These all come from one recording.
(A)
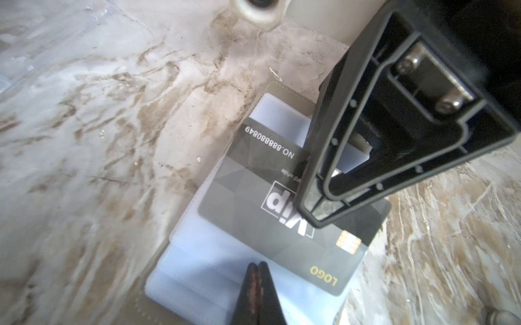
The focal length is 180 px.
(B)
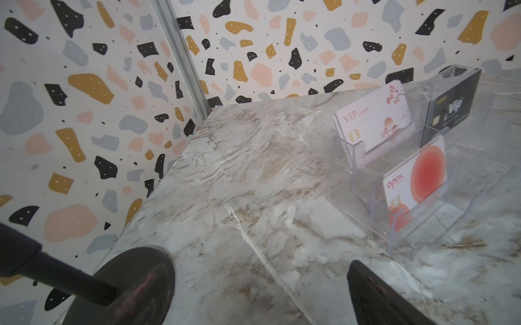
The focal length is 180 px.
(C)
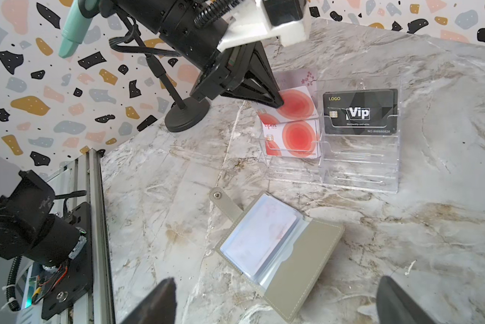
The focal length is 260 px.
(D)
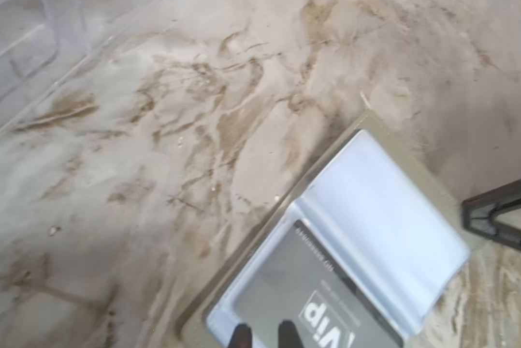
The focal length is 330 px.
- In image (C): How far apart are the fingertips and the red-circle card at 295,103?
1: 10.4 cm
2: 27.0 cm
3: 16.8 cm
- 2
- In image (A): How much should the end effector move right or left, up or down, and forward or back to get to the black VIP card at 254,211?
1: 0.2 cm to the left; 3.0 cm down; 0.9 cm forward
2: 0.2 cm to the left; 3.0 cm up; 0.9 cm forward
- 2
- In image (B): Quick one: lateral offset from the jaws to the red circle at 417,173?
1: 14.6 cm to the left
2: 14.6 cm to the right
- 2
